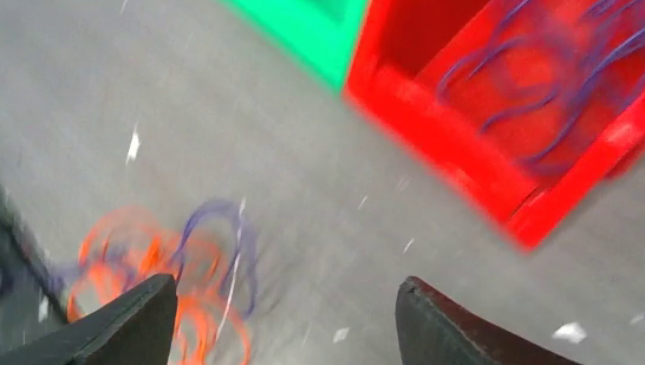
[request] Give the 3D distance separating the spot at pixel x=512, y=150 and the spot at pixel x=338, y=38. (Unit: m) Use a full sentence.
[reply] The direct distance between the spot at pixel x=512, y=150 and the spot at pixel x=338, y=38 works out to 0.102 m.
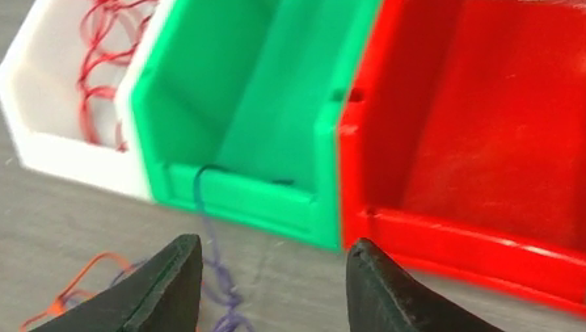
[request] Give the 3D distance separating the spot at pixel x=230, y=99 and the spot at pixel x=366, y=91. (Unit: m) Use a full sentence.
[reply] The direct distance between the spot at pixel x=230, y=99 and the spot at pixel x=366, y=91 works out to 0.136 m.
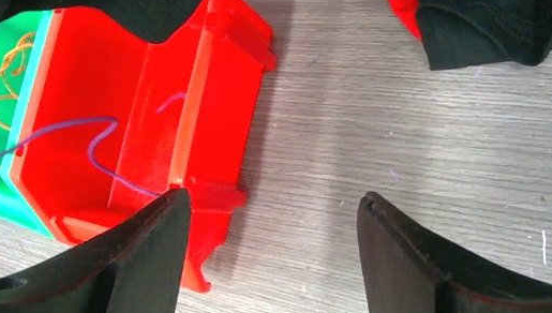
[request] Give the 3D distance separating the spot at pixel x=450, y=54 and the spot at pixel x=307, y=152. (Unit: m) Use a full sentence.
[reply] The direct distance between the spot at pixel x=450, y=54 and the spot at pixel x=307, y=152 works out to 0.100 m.
